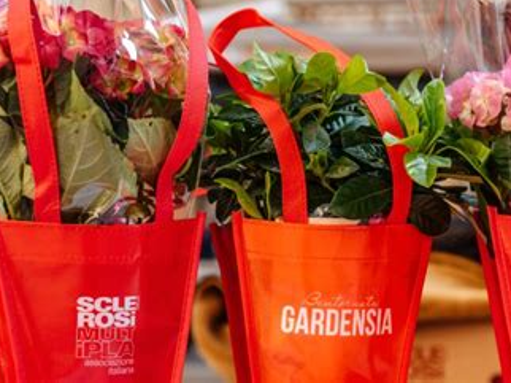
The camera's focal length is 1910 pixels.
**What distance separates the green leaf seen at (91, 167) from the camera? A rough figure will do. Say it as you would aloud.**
one hundred seventy-nine centimetres

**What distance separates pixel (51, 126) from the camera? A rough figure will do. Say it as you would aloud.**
one hundred seventy-eight centimetres

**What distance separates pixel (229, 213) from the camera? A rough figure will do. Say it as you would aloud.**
one hundred ninety-two centimetres

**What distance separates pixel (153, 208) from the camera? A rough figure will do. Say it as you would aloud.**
one hundred eighty-three centimetres

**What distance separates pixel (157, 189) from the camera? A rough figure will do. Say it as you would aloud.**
one hundred eighty-two centimetres

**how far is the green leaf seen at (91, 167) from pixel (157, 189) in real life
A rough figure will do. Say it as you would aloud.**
seven centimetres

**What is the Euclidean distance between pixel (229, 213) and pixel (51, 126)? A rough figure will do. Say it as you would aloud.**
twenty-two centimetres

